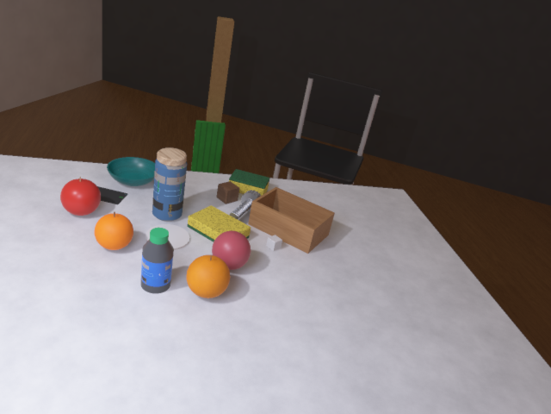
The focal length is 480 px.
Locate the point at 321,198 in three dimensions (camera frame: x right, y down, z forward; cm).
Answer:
(11.5, -2.0, 120.6)

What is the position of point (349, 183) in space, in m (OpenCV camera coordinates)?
(0.379, -0.122, 2.489)

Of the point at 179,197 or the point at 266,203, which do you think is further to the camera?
the point at 266,203

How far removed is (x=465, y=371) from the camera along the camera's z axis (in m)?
0.77

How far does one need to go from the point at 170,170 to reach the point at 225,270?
0.25 meters

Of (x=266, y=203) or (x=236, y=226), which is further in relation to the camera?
(x=266, y=203)

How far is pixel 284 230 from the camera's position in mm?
991

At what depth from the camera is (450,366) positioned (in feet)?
2.55

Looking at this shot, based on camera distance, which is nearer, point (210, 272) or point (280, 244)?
point (210, 272)

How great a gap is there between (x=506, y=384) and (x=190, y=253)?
57.5cm

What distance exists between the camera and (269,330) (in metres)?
0.77

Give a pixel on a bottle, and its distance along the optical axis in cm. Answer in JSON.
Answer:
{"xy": [157, 262], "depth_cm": 75.9}

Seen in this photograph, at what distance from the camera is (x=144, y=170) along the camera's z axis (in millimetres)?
1140

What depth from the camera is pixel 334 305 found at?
0.85 m

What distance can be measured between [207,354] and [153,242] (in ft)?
0.64

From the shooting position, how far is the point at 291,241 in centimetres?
99.1

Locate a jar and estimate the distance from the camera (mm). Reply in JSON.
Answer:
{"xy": [169, 184], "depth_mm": 937}

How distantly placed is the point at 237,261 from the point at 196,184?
14.23 inches

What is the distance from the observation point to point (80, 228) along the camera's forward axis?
2.977 ft

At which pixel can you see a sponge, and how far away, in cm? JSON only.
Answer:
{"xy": [250, 181], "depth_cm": 114.1}
